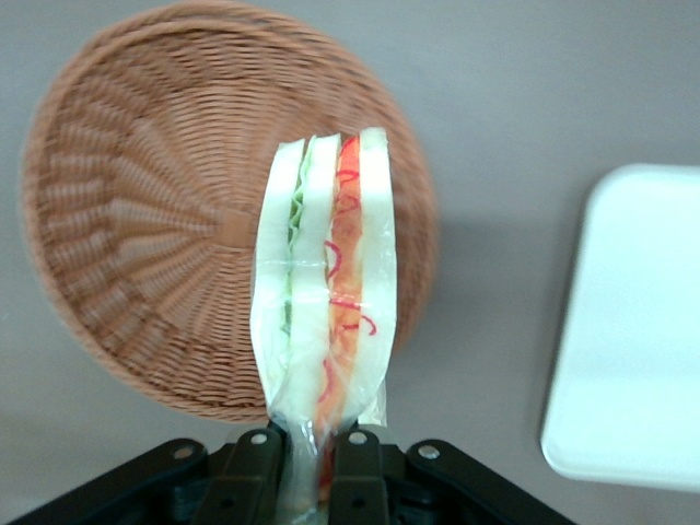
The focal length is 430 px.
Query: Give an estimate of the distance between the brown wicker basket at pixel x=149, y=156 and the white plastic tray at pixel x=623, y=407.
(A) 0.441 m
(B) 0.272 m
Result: A
